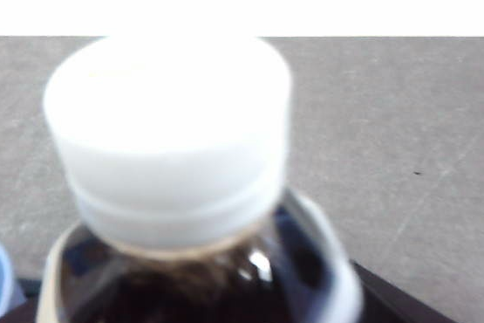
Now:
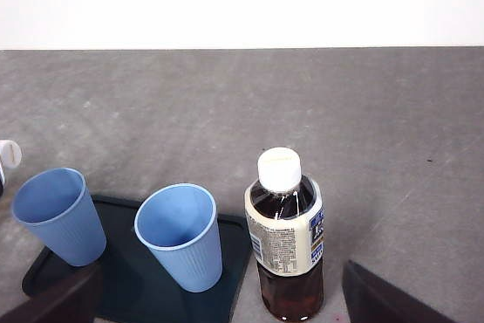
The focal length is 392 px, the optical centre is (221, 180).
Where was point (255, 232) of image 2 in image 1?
out of view
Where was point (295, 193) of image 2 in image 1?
[255, 252]
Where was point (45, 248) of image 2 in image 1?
out of view
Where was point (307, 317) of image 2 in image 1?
out of view
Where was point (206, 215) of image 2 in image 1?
hidden
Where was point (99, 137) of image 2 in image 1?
out of view
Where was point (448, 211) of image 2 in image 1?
[472, 253]
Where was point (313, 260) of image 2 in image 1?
out of view
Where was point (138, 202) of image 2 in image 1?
out of view
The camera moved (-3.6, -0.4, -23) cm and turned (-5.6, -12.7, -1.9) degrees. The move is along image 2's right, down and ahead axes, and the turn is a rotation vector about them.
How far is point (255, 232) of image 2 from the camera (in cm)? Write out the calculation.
In image 1: out of view, so can't triangulate
Depth ≈ 31.2 cm
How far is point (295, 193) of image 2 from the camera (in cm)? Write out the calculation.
In image 1: (255, 252)
Lens distortion: small
Corrected for the turn = (255, 252) rotated by (5.6, 12.7, 1.9) degrees = (343, 218)
Disparity in x = 343 − 295 = 48 px
Pixels from centre = 343 − 221 = 122 px
Depth = (focal length × move right − pixels from centre × move ahead) ÷ disparity = (392 × (-3.6) − 122 × (-23)) ÷ 48 = (-1411.2 − (-2806)) ÷ 48 = 1394.8 ÷ 48 = 29.1 cm
